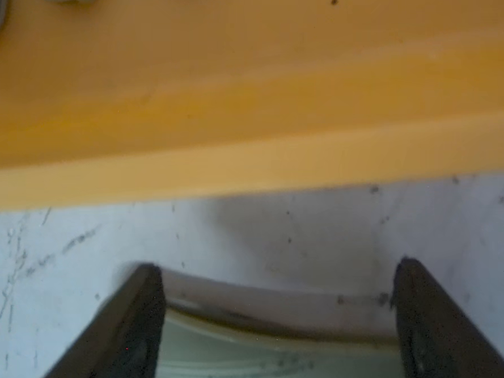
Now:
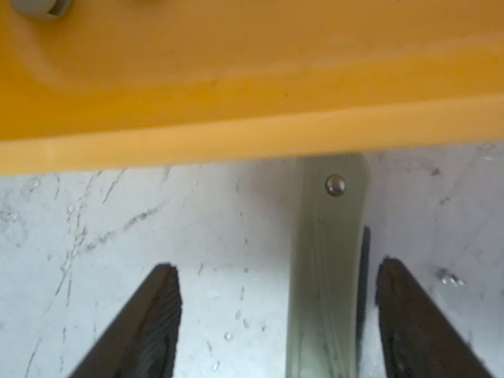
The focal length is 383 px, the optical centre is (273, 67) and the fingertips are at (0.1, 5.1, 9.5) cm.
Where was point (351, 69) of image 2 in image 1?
[284, 81]
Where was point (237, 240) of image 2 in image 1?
[174, 263]
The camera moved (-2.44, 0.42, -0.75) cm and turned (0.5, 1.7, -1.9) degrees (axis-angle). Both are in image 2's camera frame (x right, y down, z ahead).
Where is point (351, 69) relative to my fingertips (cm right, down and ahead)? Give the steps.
Same point in image 1: (284, 81)
Lens distortion: small
Without the rotation = (284, 81) rotated by (-0.5, -1.7, 1.9) degrees = (272, 85)
Shift in x = 272 - 351 = -79 px
Pixels from centre = 272 - 273 = -1 px
Depth = (focal length * move right - pixels from centre * move ahead) / shift = (383 * (-2.44) - (-1) * (-0.75)) / (-79) = (-934.52 - 0.75) / (-79) = -935.27 / (-79) = 11.8 cm
Right of the camera = (x - centre x) * depth / focal length = (351 - 273) * 11.8 / 383 = 2.4 cm
Down from the camera = (y - centre y) * depth / focal length = (69 - 67) * 11.8 / 383 = 0.1 cm
Offset = (right, down, depth) - fingertips = (2.4, 0.1, 11.8) - (0.1, 5.1, 9.5) = (2.3, -5.0, 2.3) cm
Would closing now pinch that exact spot? no
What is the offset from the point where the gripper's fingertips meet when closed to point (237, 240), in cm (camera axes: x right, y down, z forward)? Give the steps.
Same point in image 1: (174, 263)
Lens distortion: small
Without the rotation = (174, 263) rotated by (-0.5, -1.7, 1.9) degrees = (155, 265)
Shift in x = 155 - 237 = -82 px
Pixels from centre = 155 - 273 = -118 px
Depth = (focal length * move right - pixels from centre * move ahead) / shift = (383 * (-2.44) - (-118) * (-0.75)) / (-82) = (-934.52 - 88.5) / (-82) = -1023.02 / (-82) = 12.5 cm
Right of the camera: about -1.2 cm
Down from the camera: about 5.2 cm
Offset = (right, down, depth) - fingertips = (-1.2, 5.2, 12.5) - (0.1, 5.1, 9.5) = (-1.3, 0.1, 3.0) cm
Would closing now pinch that exact spot? no
